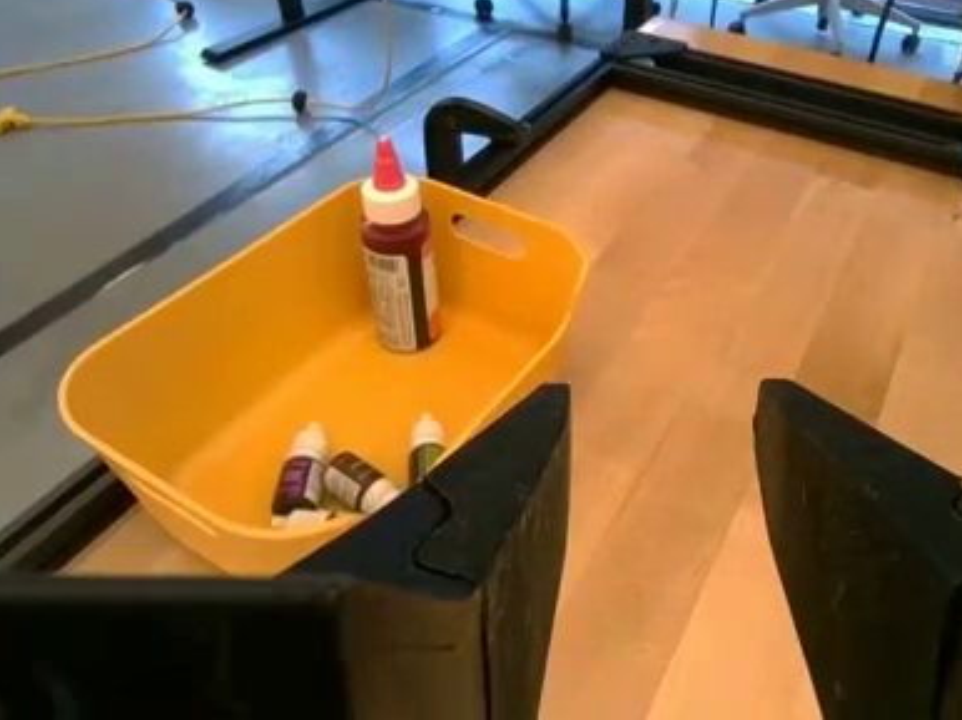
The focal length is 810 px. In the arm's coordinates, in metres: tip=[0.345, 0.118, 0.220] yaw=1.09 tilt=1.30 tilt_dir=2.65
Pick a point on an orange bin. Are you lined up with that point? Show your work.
Orange bin: pixel (168, 362)
Going straight down, the gripper lands: below the picture
Gap right in the picture: about -0.190 m
Gap up in the picture: about 0.185 m
Picture right, in the arm's axes = (cos(yaw), sin(yaw)) = (cos(1.09), sin(1.09)) = (0.462, 0.887)
Picture up, in the arm's axes = (-sin(yaw), cos(yaw)) = (-0.887, 0.462)
Move = gap right * picture right + gap up * picture up = -0.190 * (0.462, 0.887) + 0.185 * (-0.887, 0.462) = (-0.252, -0.083) m
Target = tip + move = (0.345, 0.118) + (-0.252, -0.083) = (0.093, 0.035) m
Distance to move = sqrt((-0.252)^2 + (-0.083)^2) = 0.265 m
Lined up (within 0.02 m)? 0.265 >= 0.02, so no
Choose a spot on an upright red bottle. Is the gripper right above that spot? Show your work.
Upright red bottle: pixel (392, 272)
Going straight down, the gripper lands: below the picture
Gap right in the picture: about -0.107 m
Gap up in the picture: about 0.254 m
Picture right, in the arm's axes = (cos(yaw), sin(yaw)) = (cos(1.09), sin(1.09)) = (0.462, 0.887)
Picture up, in the arm's axes = (-sin(yaw), cos(yaw)) = (-0.887, 0.462)
Move = gap right * picture right + gap up * picture up = -0.107 * (0.462, 0.887) + 0.254 * (-0.887, 0.462) = (-0.275, 0.022) m
Target = tip + move = (0.345, 0.118) + (-0.275, 0.022) = (0.070, 0.140) m
Distance to move = sqrt((-0.275)^2 + 0.022^2) = 0.276 m
Lined up (within 0.02 m)? 0.276 >= 0.02, so no
